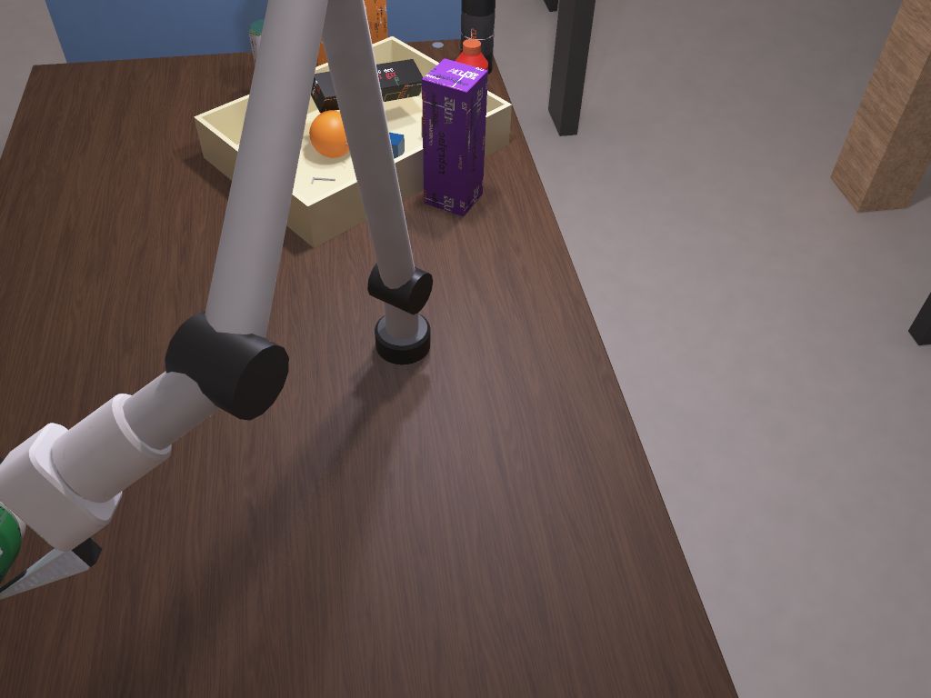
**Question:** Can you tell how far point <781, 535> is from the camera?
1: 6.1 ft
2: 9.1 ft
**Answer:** 1

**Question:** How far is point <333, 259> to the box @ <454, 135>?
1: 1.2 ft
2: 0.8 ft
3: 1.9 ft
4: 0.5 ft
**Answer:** 2

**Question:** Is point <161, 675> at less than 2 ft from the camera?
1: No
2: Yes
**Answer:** 1

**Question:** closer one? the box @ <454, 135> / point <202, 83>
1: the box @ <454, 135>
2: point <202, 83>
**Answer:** 1

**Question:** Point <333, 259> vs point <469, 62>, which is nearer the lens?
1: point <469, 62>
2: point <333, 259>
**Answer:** 2

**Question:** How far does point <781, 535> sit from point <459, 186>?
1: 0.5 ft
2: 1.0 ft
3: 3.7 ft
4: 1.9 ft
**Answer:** 3

